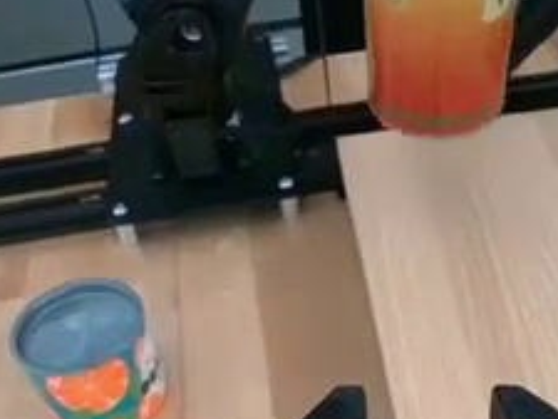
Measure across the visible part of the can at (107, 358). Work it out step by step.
Physical span: about 5.6 cm
Opposite edges: (33, 382), (151, 344)
Apparent span = sqrt((151 - 33)^2 + (382 - 344)^2) = 124 px
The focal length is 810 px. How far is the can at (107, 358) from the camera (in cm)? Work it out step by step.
Depth = focal length * physical span / apparent span = 810 * 5.6 / 124 = 36.6 cm
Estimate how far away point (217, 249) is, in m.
0.509
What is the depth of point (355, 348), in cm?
44.3
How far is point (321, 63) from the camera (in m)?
0.652
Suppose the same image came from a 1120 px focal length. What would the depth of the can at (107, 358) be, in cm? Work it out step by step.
Depth = focal length * physical span / apparent span = 1120 * 5.6 / 124 = 50.6 cm
